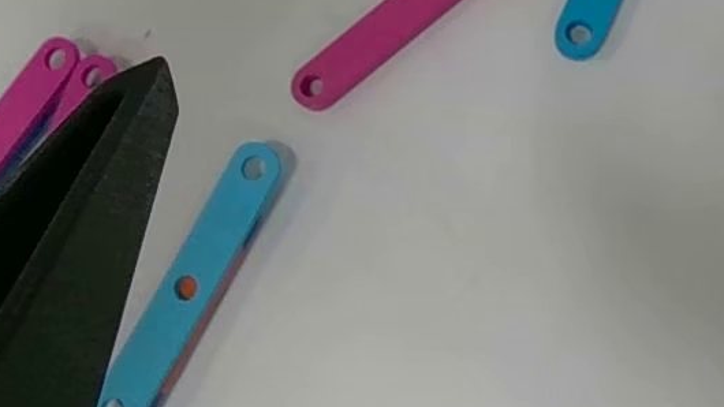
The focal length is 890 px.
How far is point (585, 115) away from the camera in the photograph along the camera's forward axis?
0.317m

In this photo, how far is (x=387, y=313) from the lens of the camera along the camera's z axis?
1.067 ft

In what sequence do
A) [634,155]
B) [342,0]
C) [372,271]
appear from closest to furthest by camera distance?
[634,155]
[372,271]
[342,0]

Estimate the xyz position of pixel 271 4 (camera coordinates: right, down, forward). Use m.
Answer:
(-0.037, -0.081, 0.362)

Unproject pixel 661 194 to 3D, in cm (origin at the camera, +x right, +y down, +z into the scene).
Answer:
(10.5, -0.3, 30.4)

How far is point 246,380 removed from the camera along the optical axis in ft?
1.103

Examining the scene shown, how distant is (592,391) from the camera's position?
0.300 meters

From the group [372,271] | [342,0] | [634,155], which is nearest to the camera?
[634,155]

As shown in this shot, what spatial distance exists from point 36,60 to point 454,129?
0.176m

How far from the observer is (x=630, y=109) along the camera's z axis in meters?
0.313

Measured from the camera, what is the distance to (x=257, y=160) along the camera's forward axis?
0.344m

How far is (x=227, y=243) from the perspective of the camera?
33.6cm

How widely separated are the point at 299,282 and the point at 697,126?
6.10 inches

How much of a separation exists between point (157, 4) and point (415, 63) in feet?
0.384

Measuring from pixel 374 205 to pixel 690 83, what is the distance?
0.123 m

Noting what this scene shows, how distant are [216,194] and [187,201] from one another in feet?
0.067

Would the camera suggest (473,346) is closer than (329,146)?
Yes

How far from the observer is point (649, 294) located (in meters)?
0.300

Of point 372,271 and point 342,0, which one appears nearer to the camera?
point 372,271

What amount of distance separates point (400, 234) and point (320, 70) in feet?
0.231

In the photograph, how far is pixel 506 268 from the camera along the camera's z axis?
31.5cm

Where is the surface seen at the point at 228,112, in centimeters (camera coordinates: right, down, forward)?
(-5.2, -3.7, 35.9)
